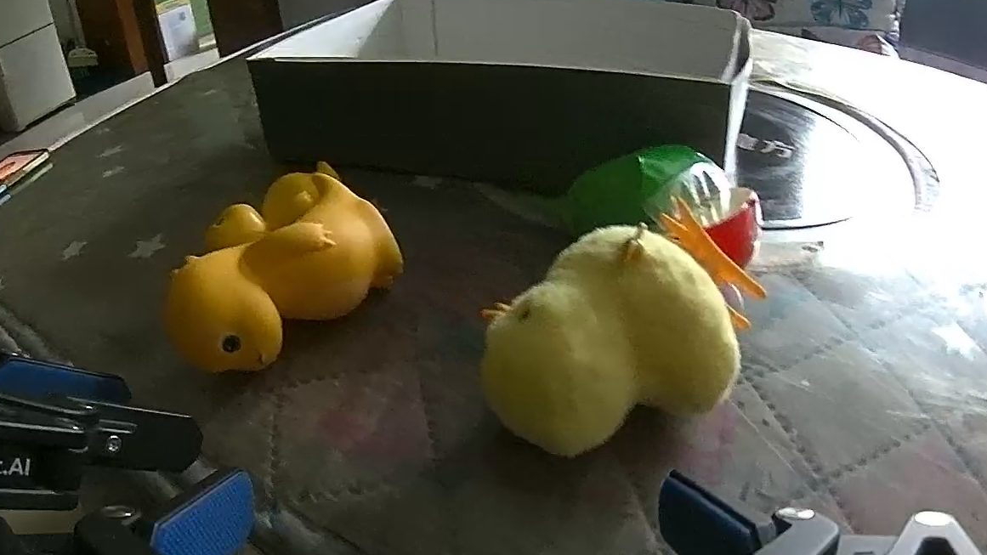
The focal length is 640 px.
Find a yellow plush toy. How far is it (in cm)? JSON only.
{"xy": [623, 325], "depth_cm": 17.1}
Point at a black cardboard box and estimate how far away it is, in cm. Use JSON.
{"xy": [519, 91], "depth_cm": 29.9}
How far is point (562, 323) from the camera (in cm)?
16.7
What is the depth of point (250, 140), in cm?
47.6
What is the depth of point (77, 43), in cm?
375.1
